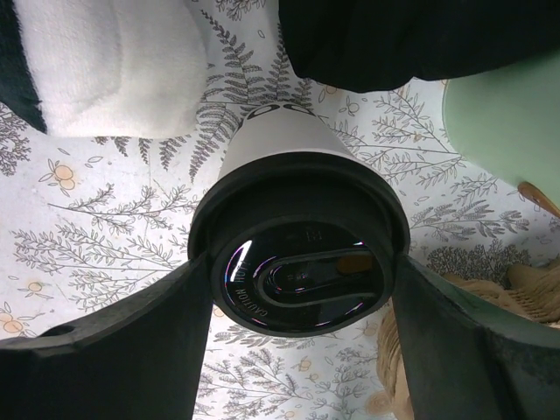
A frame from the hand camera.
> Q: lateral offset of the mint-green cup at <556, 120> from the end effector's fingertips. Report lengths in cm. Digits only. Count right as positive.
+11.2
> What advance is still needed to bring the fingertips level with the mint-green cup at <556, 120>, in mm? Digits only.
57
